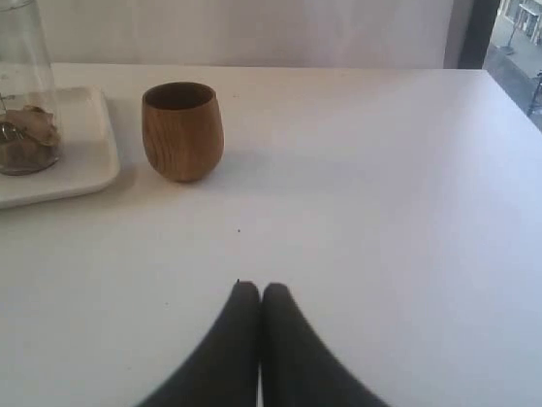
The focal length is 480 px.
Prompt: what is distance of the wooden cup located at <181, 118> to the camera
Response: Roughly 41 cm.

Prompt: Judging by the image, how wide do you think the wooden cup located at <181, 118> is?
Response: roughly 7 cm

